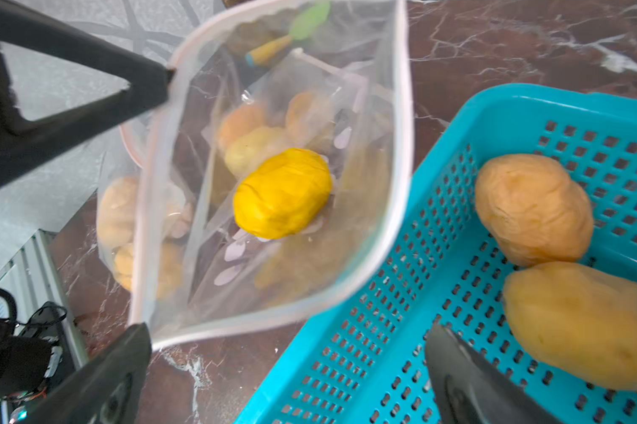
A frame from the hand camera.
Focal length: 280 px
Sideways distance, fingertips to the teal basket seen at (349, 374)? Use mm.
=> 49 mm to the right
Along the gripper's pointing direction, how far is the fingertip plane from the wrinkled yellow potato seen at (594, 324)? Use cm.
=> about 5.2 cm
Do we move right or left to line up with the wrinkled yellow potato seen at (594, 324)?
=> right
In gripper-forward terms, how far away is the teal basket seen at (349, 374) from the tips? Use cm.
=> about 7.1 cm
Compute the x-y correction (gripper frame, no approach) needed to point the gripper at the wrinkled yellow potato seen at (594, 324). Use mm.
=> 182 mm to the right and 61 mm down
